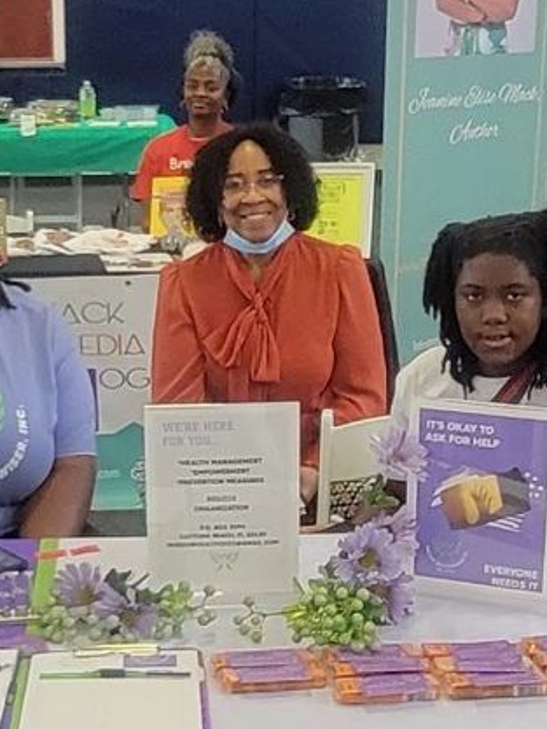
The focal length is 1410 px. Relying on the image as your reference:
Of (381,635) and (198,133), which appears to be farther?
(198,133)

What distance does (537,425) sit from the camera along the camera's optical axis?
4.97 feet

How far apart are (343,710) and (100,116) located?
248 inches

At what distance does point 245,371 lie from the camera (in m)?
2.67

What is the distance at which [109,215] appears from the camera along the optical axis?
8118mm

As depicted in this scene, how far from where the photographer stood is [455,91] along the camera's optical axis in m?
3.59

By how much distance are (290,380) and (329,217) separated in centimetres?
122

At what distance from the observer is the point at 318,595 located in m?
1.49

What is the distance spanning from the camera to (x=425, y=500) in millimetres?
1565

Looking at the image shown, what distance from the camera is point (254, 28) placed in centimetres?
935

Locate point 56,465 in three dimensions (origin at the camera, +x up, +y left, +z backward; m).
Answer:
(-0.16, 0.34, -2.20)

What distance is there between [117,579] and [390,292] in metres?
2.23

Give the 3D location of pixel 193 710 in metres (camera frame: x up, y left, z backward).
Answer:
(-0.33, 0.08, -1.33)

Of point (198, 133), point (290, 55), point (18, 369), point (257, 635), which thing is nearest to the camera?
point (257, 635)

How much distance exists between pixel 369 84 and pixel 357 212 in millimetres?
5836

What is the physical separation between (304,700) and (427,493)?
0.30m

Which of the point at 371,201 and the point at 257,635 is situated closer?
the point at 257,635

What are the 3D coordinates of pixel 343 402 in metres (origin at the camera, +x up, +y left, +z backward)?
(-0.07, -0.13, -2.69)

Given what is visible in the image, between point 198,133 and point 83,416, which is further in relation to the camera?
point 198,133

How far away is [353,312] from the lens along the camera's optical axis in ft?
8.96

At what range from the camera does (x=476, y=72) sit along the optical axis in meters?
3.61

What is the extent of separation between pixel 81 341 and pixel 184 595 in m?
2.36

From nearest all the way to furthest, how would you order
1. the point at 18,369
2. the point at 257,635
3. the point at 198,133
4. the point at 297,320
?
the point at 257,635 → the point at 18,369 → the point at 297,320 → the point at 198,133
